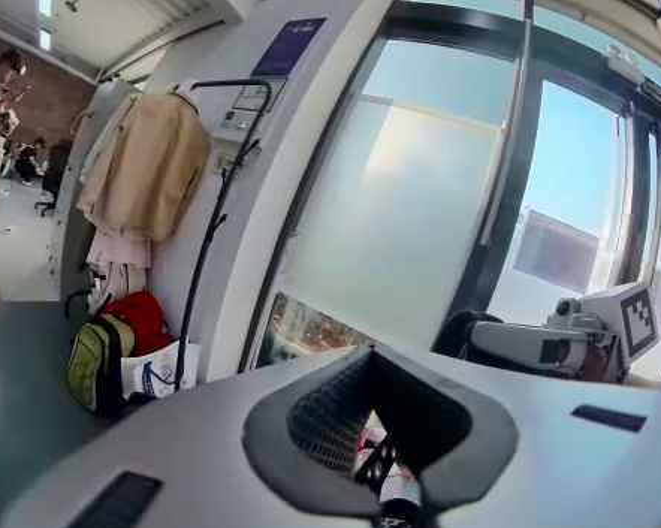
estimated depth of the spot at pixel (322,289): 1322 mm.
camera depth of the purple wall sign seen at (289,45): 991 mm.
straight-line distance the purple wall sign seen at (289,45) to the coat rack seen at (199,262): 1300 mm.
